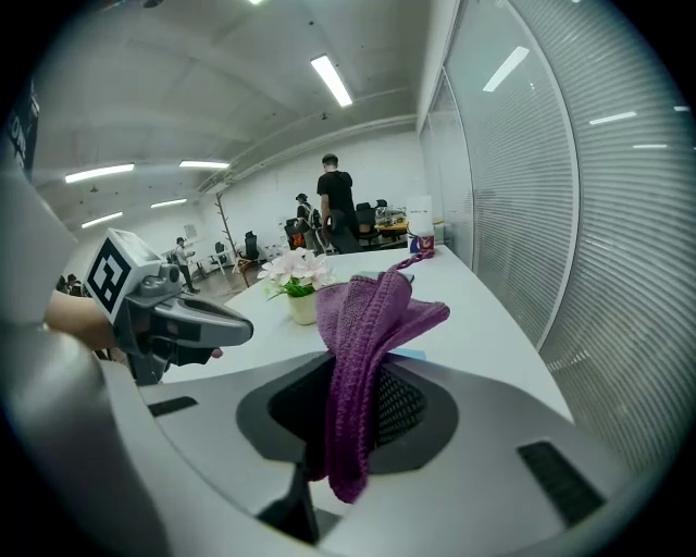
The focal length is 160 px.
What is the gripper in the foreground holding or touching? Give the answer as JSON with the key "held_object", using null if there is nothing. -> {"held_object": "purple cloth"}
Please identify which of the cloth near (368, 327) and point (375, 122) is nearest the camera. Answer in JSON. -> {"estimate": "cloth near (368, 327)"}
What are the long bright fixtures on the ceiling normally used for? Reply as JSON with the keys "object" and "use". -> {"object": "ceiling lights", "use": "lighting up the room"}
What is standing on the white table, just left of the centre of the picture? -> A pot of pale pink flowers
